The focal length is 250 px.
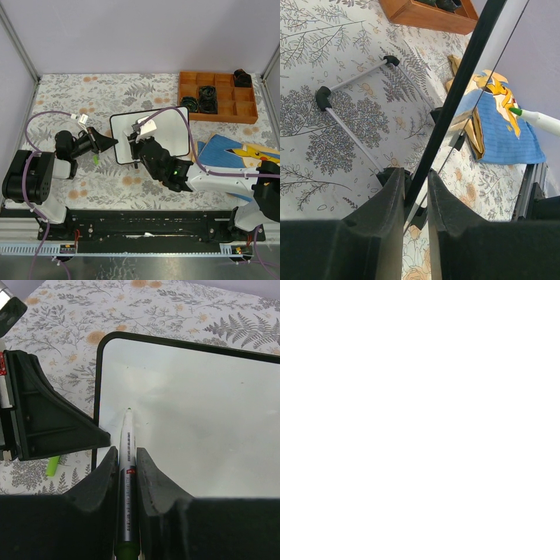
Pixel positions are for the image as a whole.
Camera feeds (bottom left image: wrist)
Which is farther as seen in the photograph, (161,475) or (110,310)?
(110,310)

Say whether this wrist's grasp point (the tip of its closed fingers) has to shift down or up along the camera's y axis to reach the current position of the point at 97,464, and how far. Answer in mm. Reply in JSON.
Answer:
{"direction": "down", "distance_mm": 30}

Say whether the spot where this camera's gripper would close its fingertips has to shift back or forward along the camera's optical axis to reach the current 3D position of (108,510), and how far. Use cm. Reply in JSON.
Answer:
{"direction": "back", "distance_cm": 7.3}

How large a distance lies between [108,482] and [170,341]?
14.7cm

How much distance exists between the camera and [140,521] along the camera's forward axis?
0.09 metres

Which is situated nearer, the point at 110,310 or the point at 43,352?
the point at 43,352

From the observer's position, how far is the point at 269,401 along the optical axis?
0.20 m

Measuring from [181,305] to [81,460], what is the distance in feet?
1.28

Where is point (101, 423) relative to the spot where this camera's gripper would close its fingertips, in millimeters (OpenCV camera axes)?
(-33, -17, 109)

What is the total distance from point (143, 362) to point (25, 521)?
0.646ft

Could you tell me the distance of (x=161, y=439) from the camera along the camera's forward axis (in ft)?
0.79

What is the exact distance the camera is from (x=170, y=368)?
0.696 feet

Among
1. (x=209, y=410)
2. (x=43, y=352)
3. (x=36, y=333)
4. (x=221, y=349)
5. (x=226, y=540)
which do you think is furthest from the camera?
(x=36, y=333)

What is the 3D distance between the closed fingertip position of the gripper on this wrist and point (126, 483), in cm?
3.9

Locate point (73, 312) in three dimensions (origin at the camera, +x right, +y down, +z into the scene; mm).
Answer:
(-150, -241, 559)

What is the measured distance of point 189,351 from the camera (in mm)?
202

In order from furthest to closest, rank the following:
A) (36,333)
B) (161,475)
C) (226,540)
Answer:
(36,333)
(161,475)
(226,540)

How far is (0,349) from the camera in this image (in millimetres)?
228

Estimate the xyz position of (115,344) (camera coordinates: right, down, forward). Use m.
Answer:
(-0.022, -0.065, 0.219)

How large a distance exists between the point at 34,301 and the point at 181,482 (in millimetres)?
568

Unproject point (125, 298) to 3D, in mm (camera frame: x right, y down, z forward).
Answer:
(-33, -275, 570)

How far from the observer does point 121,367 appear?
0.742 feet

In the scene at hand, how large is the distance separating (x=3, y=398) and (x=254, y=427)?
21.3 centimetres

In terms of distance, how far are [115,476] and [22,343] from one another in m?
0.51

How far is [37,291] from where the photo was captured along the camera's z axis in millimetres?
614

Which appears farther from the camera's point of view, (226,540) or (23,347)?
(23,347)

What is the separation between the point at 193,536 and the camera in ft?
0.11
